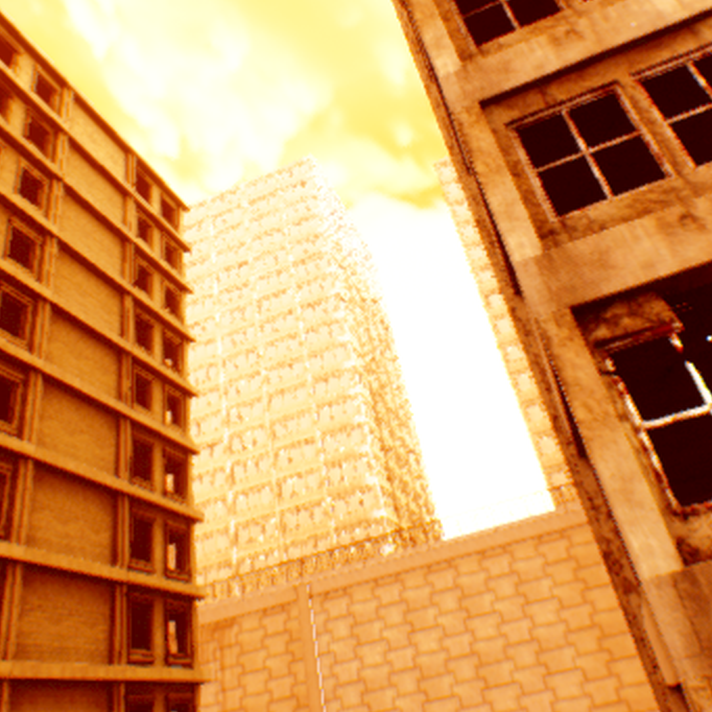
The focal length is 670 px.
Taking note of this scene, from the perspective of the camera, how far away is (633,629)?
1425cm

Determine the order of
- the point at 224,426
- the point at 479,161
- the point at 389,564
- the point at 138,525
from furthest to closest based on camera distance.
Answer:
the point at 224,426 → the point at 389,564 → the point at 138,525 → the point at 479,161

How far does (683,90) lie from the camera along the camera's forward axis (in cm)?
869

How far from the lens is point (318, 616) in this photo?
172 feet

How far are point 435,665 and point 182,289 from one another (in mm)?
30569

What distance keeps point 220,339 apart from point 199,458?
528 inches

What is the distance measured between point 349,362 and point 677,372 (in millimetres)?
60871

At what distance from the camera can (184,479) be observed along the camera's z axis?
30.7 m

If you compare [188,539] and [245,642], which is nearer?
[188,539]

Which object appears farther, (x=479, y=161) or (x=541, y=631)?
(x=541, y=631)

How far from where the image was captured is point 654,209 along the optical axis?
21.9 feet

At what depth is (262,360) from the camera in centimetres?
7357

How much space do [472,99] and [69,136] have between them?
26179mm

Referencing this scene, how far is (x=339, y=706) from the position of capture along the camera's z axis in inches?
1956

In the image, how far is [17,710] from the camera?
19575 mm

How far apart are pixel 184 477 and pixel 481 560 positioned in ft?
86.9

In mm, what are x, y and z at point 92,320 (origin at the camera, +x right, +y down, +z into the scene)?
(-10592, -1577, 26601)

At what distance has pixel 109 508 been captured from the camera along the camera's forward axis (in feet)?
83.2

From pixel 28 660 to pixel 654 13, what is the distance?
21.4 m

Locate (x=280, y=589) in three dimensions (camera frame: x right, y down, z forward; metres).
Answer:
(-5.81, 16.95, 53.80)

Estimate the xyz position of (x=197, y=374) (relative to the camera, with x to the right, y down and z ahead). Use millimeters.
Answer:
(-18071, 1564, 76301)

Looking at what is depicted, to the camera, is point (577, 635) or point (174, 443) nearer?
point (174, 443)

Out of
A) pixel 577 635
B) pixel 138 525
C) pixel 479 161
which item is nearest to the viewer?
pixel 479 161
